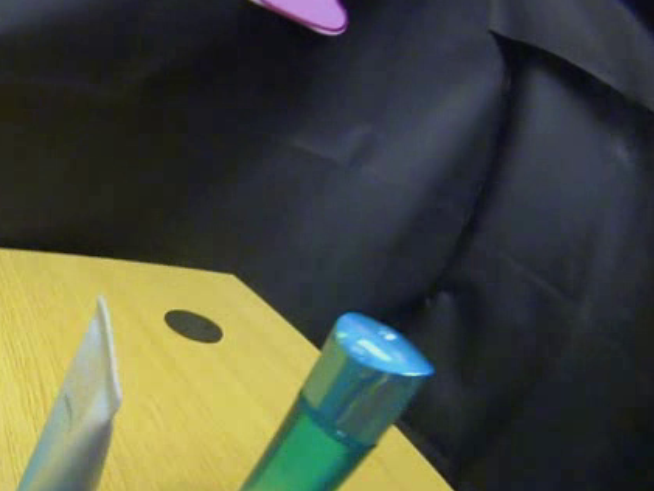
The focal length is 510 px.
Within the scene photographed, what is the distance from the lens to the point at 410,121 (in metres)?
0.716

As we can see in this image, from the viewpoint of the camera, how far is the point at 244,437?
0.296m

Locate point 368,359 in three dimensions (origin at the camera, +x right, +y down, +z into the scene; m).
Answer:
(0.014, 0.039, 0.158)

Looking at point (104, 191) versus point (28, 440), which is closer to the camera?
point (28, 440)

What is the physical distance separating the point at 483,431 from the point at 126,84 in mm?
677

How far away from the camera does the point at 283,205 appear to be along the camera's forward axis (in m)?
0.623

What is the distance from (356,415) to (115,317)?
0.281 meters

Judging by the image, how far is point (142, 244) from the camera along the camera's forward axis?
512mm

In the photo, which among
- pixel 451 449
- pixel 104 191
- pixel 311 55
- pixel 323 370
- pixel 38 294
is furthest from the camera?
pixel 451 449

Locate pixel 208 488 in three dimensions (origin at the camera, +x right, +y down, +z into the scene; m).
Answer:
(-0.055, 0.146, 0.232)

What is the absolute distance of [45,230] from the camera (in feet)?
1.418

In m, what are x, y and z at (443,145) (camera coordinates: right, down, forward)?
(0.204, -0.184, 0.781)

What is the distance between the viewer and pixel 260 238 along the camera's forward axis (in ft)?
2.024

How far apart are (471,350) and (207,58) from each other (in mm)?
580

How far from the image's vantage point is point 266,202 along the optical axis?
603 mm

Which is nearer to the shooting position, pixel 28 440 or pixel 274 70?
pixel 28 440

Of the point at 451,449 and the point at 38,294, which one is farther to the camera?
the point at 451,449

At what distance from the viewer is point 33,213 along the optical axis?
418 millimetres

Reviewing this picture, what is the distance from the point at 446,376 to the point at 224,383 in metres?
0.522

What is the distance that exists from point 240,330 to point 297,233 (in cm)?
23.0

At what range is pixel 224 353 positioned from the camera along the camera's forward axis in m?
0.396

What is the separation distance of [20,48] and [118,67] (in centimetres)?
9.3

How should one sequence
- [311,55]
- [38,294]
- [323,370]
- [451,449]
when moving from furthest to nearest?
[451,449]
[311,55]
[38,294]
[323,370]
